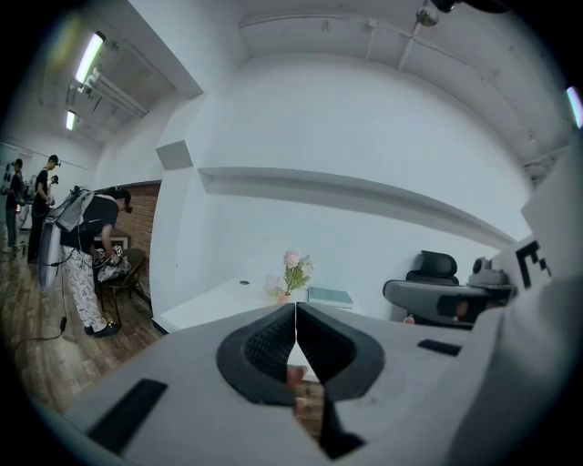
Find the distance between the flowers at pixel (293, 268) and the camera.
481 mm
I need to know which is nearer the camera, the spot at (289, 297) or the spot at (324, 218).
The spot at (289, 297)
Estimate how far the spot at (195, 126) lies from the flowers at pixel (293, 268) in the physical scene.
1159 mm
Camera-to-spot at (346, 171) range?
703 mm
